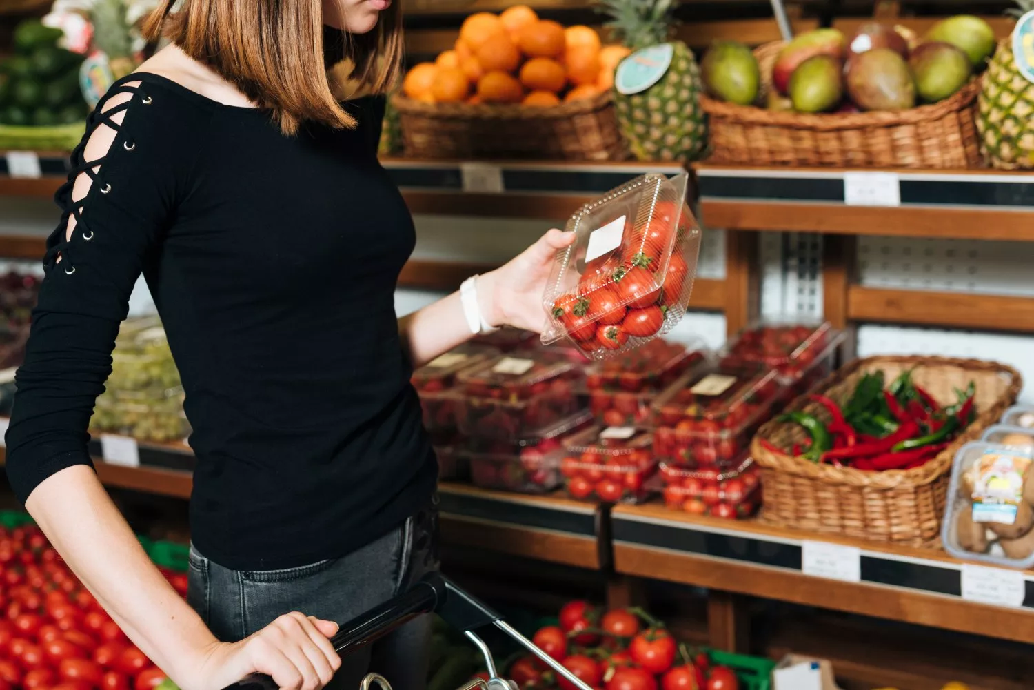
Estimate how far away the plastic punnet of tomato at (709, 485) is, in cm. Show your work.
Endpoints: (662, 493), (760, 484)
Actual span ~ 20.0 cm
Apparent span = sqrt((760 - 662)**2 + (493 - 484)**2) = 98 px
Focal length ~ 1070 px
Depth = focal length * actual span / apparent span = 1070 * 20.0 / 98 = 218.4 cm
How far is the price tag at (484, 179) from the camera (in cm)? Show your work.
Endpoints: (461, 177), (503, 177)
Actual span ~ 9.5 cm
Apparent span = 503 - 461 = 42 px
Depth = focal length * actual span / apparent span = 1070 * 9.5 / 42 = 242.0 cm
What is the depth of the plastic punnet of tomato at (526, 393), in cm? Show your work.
Endpoints: (453, 398), (578, 398)
Actual span ~ 28.8 cm
Apparent span = 578 - 453 = 125 px
Depth = focal length * actual span / apparent span = 1070 * 28.8 / 125 = 246.5 cm
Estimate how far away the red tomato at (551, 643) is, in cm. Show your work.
Endpoints: (535, 632), (565, 655)
Actual span ~ 8.4 cm
Apparent span = sqrt((565 - 535)**2 + (655 - 632)**2) = 38 px
Depth = focal length * actual span / apparent span = 1070 * 8.4 / 38 = 236.5 cm
